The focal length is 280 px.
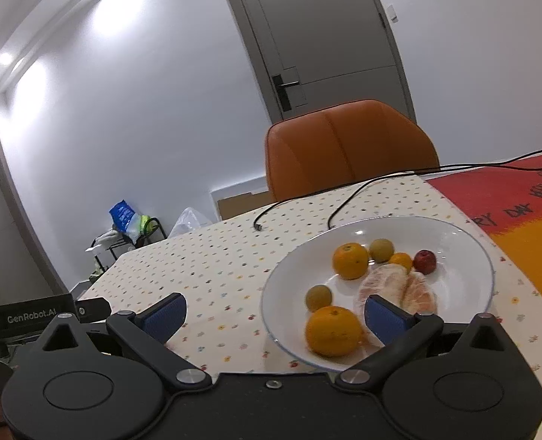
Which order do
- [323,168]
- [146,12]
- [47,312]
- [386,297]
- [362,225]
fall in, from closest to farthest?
[47,312] < [386,297] < [362,225] < [323,168] < [146,12]

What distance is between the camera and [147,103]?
1650 millimetres

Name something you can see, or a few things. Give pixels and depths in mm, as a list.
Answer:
- white plate [465,240]: 219 mm

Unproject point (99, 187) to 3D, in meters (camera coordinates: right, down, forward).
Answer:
(-1.358, -0.271, 1.915)

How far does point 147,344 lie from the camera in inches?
2.66

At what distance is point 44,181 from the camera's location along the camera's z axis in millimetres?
1941

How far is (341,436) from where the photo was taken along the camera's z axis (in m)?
0.037

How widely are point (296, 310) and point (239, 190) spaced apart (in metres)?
1.595

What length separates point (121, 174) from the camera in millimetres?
1860

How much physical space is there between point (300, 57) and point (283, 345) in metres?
1.680

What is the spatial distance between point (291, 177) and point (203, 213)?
1.401 metres

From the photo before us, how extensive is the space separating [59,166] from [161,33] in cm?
139.3

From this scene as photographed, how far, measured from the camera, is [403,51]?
4.259 feet

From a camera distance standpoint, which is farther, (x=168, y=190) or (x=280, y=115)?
(x=168, y=190)

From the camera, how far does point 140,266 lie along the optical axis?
52.2cm

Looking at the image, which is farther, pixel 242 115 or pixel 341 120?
pixel 242 115

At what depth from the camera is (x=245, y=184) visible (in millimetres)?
1799

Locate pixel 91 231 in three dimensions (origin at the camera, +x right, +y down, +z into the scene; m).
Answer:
(-1.570, 0.085, 2.082)
